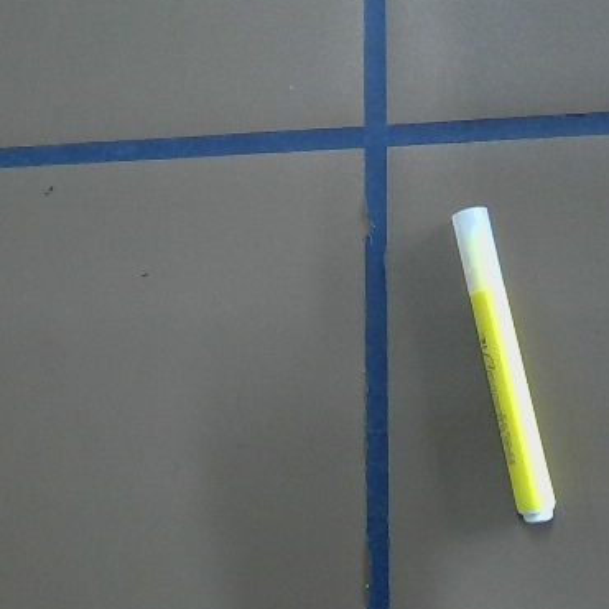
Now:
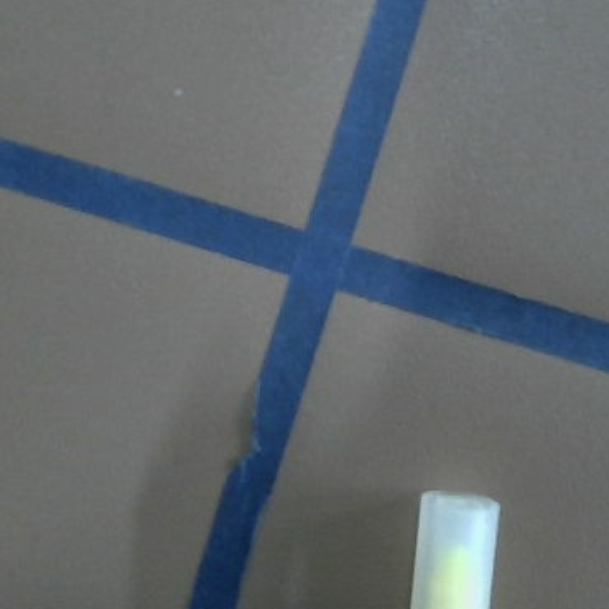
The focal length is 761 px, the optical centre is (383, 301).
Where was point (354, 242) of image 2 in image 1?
[388, 122]
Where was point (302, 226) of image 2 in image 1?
[362, 124]
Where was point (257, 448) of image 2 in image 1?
[374, 226]
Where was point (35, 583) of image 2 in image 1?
[295, 319]
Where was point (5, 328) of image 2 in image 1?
[248, 213]
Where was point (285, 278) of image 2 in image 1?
[362, 150]
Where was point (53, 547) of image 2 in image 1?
[298, 300]
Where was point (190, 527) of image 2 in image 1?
[355, 271]
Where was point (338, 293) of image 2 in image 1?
[388, 148]
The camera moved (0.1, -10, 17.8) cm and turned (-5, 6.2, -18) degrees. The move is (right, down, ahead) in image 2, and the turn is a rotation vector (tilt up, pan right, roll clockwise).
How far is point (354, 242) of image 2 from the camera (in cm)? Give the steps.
Same point in image 1: (388, 122)
Lens distortion: small
Without the rotation = (388, 122) rotated by (5, -6.2, 18) degrees = (373, 49)
Parallax in y = 49 − 242 = -193 px
Pixels from centre = 49 − 301 = -252 px
Depth = (focal length × move down − pixels from centre × move ahead) / parallax = (761 × (-10) − (-252) × 17.8) / (-193) = (-7610 − (-4485.6)) / (-193) = -3124.4 / (-193) = 16.2 cm
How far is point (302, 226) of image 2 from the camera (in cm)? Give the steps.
Same point in image 1: (362, 124)
Lens distortion: small
Without the rotation = (362, 124) rotated by (5, -6.2, 18) degrees = (347, 42)
Parallax in y = 42 − 226 = -184 px
Pixels from centre = 42 − 301 = -259 px
Depth = (focal length × move down − pixels from centre × move ahead) / parallax = (761 × (-10) − (-259) × 17.8) / (-184) = (-7610 − (-4610.2)) / (-184) = -2999.8 / (-184) = 16.3 cm
